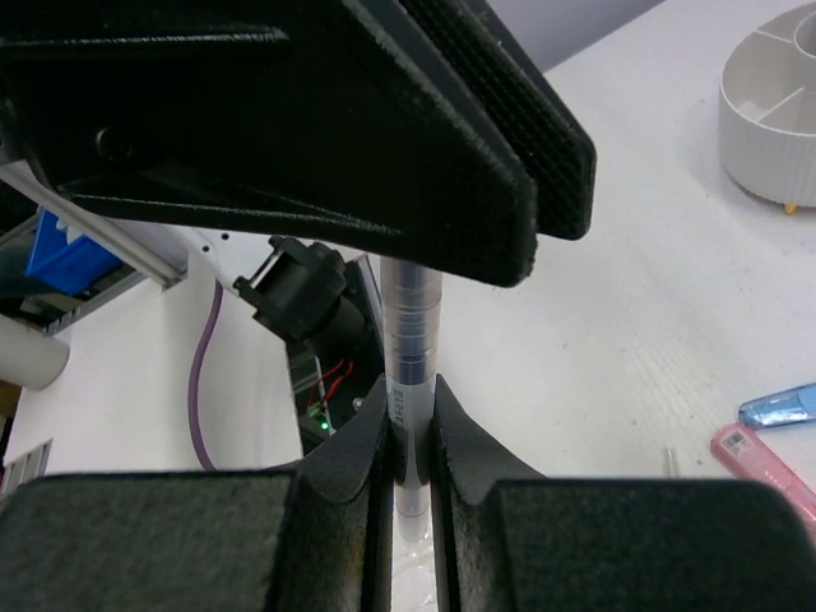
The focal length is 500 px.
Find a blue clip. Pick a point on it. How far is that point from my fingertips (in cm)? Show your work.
Where the fingertips would meet: at (413, 374), depth ≈ 14.9 cm
Blue clip: at (792, 407), depth ≈ 33.2 cm
Ahead = object depth - fingertip depth = 33.2 - 14.9 = 18.3 cm
Right of the fingertips ≈ 25.2 cm
Down from the fingertips ≈ 4.5 cm
Distance = √(ahead² + right² + down²) = √(18.3² + 25.2² + 4.5²) = 31.5 cm
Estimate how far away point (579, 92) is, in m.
0.585
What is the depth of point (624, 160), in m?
0.508
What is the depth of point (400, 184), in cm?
6.3
